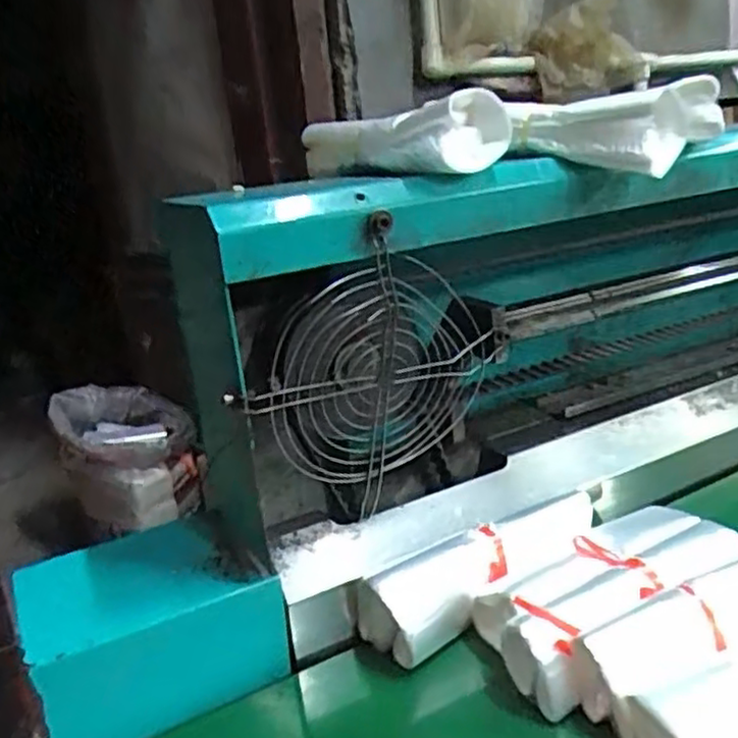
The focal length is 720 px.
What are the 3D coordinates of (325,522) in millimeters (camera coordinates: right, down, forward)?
(-33, 118, 559)

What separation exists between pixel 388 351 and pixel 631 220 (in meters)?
0.239

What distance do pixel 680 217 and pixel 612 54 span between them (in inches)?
40.24

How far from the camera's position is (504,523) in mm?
583

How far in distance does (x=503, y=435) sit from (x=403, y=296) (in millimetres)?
231

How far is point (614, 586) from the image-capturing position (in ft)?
1.643

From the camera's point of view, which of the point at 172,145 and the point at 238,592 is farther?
the point at 172,145

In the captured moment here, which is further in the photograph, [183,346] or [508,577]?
[183,346]

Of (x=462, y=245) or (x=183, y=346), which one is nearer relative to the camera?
(x=462, y=245)

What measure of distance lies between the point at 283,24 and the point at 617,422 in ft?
3.483

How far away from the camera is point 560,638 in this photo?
1.532ft

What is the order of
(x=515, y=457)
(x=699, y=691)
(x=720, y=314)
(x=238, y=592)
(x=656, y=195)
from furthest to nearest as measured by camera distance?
1. (x=720, y=314)
2. (x=515, y=457)
3. (x=656, y=195)
4. (x=238, y=592)
5. (x=699, y=691)

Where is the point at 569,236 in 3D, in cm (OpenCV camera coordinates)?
(15.6, -10.3, 56.3)

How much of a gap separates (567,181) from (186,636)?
42.3 cm

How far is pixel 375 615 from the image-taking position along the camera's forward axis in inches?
20.83

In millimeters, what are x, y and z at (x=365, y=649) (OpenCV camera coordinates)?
(-3, 213, 548)

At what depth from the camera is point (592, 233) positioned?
57.2 centimetres

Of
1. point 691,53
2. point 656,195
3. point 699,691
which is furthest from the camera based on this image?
point 691,53

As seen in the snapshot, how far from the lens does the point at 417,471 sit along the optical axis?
2.091 feet

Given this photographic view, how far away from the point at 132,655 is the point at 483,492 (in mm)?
298

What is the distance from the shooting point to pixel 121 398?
1907 millimetres

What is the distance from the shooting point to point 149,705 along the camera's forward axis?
0.493 metres

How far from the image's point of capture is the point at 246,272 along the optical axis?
1.444 ft
